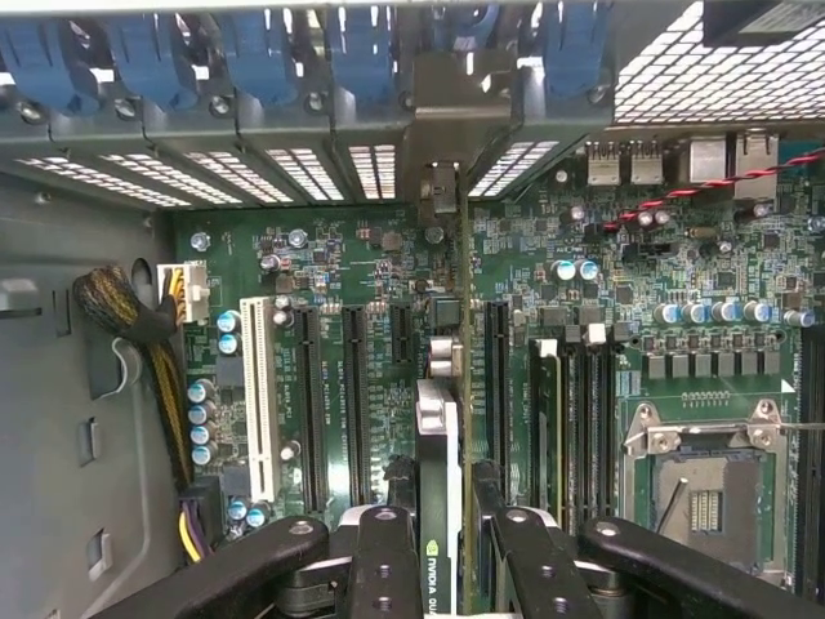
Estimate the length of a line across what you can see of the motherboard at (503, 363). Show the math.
Real size ≈ 27.6 cm
Endpoints: (186, 349), (800, 378)
Size in pixels = sqrt((800 - 186)^2 + (378 - 349)^2) = 615 px
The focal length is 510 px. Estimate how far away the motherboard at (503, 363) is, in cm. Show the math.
Depth = focal length * real size / size in pixels = 510 * 27.6 / 615 = 22.9 cm
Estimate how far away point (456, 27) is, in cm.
9.9
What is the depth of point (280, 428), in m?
0.22
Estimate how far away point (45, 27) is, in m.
0.09
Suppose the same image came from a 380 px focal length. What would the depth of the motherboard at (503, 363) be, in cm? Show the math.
Depth = focal length * real size / size in pixels = 380 * 27.6 / 615 = 17.1 cm
